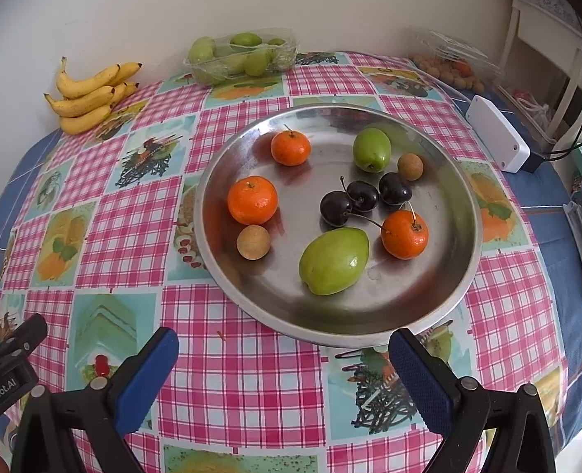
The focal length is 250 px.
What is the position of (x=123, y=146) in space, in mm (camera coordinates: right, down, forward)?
(-245, -138, 301)

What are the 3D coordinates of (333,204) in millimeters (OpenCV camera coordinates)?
(33, -25, 193)

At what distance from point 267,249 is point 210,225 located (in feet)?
0.155

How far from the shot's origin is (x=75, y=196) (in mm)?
265

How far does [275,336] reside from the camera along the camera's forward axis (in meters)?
0.167

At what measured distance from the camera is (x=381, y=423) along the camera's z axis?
12.8 centimetres

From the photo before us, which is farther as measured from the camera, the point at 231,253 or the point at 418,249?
the point at 231,253

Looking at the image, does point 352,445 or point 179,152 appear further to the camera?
point 179,152

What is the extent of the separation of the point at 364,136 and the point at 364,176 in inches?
1.50

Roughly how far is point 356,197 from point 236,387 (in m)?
0.169

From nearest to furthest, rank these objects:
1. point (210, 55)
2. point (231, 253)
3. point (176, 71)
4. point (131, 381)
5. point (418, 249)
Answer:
point (131, 381) → point (418, 249) → point (231, 253) → point (210, 55) → point (176, 71)

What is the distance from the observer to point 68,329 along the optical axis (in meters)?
0.171

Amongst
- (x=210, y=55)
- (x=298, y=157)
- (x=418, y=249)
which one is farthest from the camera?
(x=210, y=55)

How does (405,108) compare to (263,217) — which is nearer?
(263,217)

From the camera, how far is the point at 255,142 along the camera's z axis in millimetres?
238

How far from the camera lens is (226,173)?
21.9 cm

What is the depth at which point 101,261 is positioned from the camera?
208 mm

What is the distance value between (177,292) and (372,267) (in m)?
0.156

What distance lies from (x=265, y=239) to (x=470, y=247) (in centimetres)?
15.7

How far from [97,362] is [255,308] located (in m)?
0.165

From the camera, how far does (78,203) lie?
0.840ft

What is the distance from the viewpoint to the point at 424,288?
0.171m

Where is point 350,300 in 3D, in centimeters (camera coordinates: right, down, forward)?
(4.3, 4.6, 17.7)
